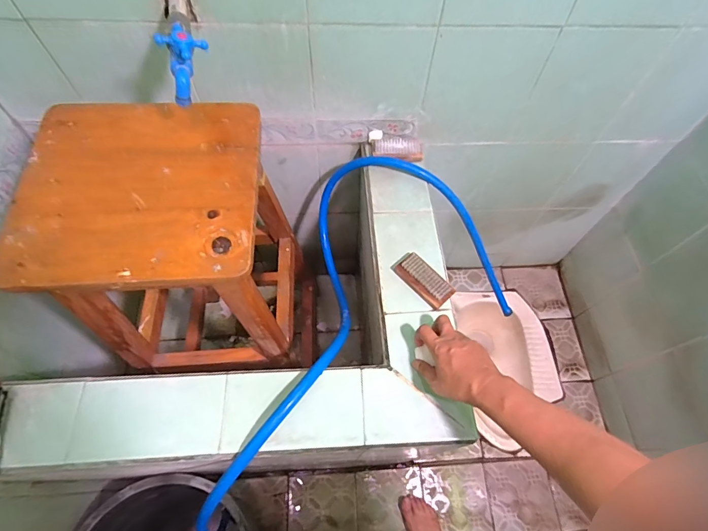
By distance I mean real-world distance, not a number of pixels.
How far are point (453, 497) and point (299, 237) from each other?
3.023 feet

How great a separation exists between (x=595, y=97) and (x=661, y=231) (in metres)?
0.431

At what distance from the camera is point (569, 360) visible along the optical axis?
4.132ft

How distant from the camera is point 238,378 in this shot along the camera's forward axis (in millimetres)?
601

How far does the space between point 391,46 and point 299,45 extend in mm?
150

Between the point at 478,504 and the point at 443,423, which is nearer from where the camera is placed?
the point at 443,423

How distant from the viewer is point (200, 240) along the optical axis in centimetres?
49.4

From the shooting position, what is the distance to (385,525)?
1174mm

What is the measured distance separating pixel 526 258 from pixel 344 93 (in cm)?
98.7

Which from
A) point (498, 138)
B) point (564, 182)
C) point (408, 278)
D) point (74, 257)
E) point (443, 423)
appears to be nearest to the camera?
point (74, 257)

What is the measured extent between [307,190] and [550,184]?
2.029 ft

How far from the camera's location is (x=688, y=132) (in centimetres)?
85.3

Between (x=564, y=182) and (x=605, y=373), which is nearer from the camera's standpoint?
(x=564, y=182)

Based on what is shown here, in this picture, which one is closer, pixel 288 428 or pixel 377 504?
pixel 288 428

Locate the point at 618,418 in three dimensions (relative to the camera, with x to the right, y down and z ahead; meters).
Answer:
(0.753, 0.435, 1.116)

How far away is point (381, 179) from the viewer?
2.597 feet

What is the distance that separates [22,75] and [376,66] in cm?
61.8

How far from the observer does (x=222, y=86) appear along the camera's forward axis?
70.3 cm

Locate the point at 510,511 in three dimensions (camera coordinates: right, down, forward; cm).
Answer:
(47.5, 74.4, 119.9)

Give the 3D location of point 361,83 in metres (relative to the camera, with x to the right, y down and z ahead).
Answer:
(0.014, -0.326, 0.717)

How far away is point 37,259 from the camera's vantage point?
0.481 meters

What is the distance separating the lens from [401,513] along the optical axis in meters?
1.185

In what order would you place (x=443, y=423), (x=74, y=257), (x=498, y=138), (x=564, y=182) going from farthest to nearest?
1. (x=564, y=182)
2. (x=498, y=138)
3. (x=443, y=423)
4. (x=74, y=257)
